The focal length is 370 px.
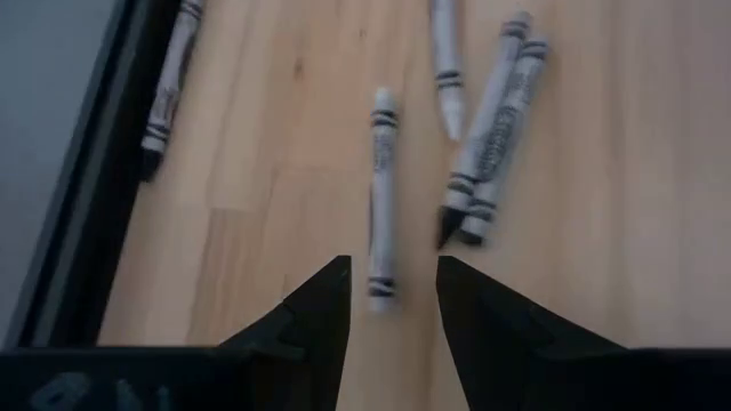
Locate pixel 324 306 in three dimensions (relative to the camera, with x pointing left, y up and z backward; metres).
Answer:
(0.008, -0.019, -0.071)

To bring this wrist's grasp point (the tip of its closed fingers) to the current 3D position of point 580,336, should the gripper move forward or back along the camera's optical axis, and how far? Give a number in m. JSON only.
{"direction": "back", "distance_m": 0.048}

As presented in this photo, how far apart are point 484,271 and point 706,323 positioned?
63 mm

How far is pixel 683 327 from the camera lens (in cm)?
10.7

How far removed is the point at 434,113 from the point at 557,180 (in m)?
0.049

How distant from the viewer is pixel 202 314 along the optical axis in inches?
5.46

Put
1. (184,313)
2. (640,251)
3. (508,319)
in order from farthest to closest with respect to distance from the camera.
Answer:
(184,313)
(640,251)
(508,319)

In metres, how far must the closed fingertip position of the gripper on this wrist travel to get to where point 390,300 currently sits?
0.019

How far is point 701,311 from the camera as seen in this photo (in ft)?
0.351

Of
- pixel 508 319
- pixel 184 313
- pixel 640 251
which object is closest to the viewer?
pixel 508 319

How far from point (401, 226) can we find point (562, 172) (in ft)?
0.187

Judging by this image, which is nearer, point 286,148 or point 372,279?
point 372,279

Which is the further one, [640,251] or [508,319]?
[640,251]

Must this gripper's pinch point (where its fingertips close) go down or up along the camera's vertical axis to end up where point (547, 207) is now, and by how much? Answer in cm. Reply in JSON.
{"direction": "up", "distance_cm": 2.0}

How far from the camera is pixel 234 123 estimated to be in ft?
0.508

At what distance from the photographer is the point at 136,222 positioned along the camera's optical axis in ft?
0.505

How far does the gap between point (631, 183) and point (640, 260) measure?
0.98 inches

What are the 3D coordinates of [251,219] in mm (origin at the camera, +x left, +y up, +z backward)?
(45, -4, -143)

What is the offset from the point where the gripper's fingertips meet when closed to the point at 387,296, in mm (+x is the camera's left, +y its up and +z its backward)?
(4, -10, -13)

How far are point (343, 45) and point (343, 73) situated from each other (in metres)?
0.013

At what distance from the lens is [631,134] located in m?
0.122

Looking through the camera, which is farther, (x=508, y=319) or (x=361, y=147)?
(x=361, y=147)

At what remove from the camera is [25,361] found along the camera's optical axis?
1.32 inches

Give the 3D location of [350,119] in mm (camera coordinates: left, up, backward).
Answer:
(7, 35, -144)

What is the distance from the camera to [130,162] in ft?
0.501

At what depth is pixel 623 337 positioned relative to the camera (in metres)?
0.109

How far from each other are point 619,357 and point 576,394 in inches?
0.42
